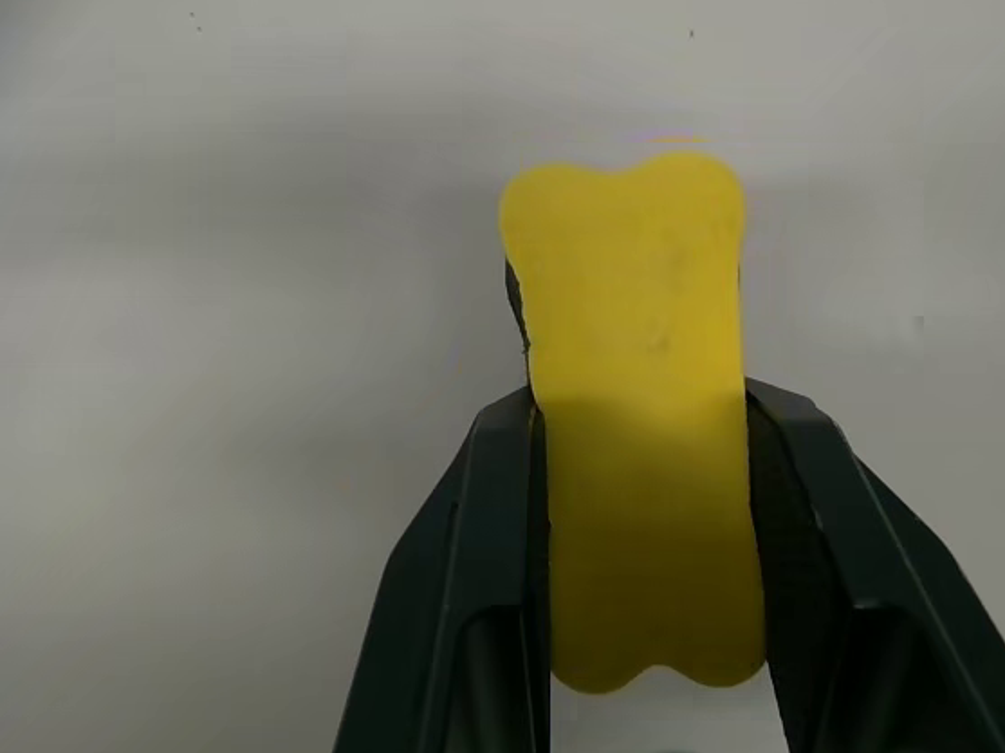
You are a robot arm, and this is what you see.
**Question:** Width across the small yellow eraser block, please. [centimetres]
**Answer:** 2.3 cm

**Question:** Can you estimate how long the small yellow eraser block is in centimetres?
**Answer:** 6.1 cm

